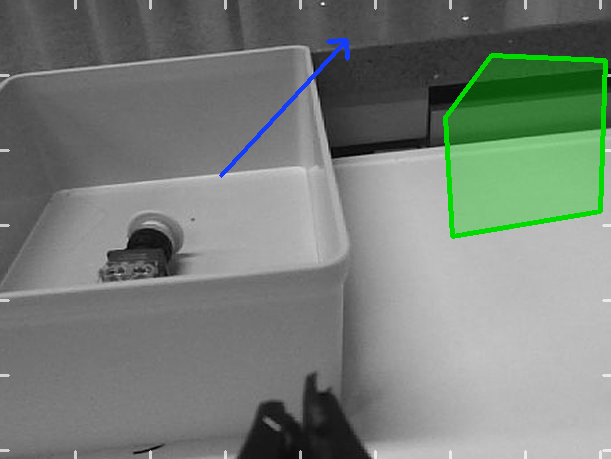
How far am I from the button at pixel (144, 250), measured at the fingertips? 31.7 cm
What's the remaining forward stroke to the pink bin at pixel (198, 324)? 15.2 cm
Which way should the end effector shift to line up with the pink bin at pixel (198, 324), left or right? Left
